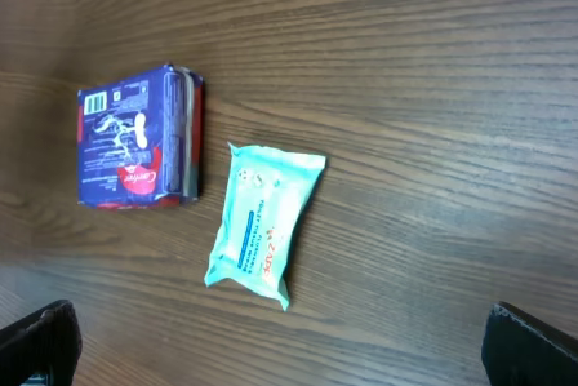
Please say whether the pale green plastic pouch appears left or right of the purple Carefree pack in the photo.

right

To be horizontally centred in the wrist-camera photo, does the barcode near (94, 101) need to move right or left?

right

